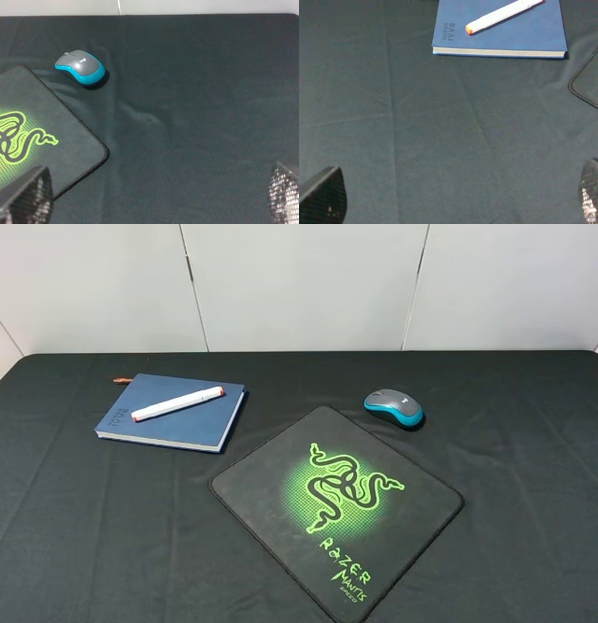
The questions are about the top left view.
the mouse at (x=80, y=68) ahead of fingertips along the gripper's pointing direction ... 358 mm.
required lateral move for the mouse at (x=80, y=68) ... Left.
